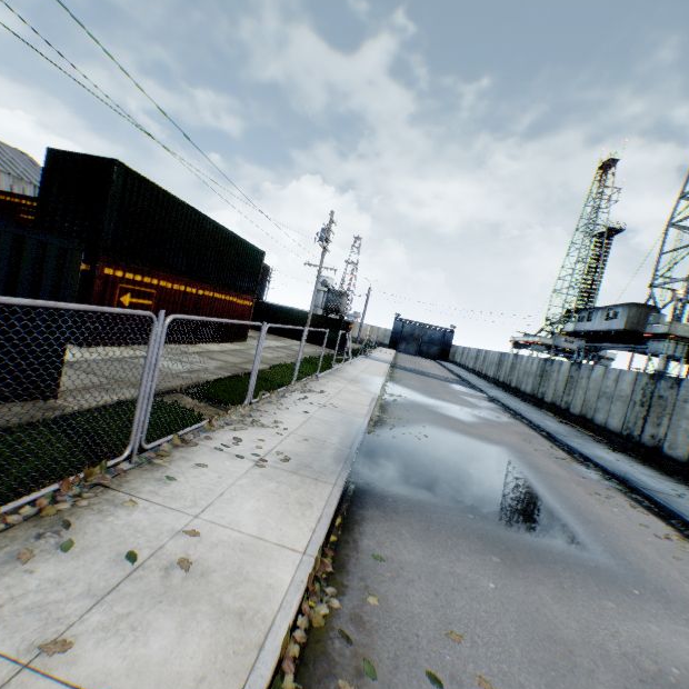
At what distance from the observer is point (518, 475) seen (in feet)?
30.2

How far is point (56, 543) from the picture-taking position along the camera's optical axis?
329 centimetres

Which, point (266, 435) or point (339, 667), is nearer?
point (339, 667)

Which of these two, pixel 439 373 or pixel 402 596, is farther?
pixel 439 373

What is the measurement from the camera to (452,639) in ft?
11.5

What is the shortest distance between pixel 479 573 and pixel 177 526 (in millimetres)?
3829

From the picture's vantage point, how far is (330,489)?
5.61m

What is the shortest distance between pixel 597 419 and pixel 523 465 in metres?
10.3

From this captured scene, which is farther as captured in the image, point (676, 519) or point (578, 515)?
point (676, 519)

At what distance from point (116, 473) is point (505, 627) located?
5.00 m

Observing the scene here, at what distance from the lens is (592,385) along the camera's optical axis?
18633 millimetres

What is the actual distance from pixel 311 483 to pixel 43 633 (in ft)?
11.7

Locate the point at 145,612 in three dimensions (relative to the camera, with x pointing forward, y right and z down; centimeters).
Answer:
(281, -159, 214)

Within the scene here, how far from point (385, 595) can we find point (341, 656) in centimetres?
96

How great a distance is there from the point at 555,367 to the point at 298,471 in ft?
74.8

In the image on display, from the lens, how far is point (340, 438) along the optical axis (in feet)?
27.0

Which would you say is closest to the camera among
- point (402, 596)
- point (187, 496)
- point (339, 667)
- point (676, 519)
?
point (339, 667)

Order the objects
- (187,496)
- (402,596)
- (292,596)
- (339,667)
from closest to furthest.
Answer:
(339,667)
(292,596)
(402,596)
(187,496)

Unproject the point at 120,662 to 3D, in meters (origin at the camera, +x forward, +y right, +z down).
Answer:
(2.41, -1.53, 2.18)

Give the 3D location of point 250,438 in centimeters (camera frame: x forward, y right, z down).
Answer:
(697, -185, 186)

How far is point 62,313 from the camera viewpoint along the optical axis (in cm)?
643

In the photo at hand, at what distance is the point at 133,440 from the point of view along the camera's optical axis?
192 inches

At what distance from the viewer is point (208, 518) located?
418 cm
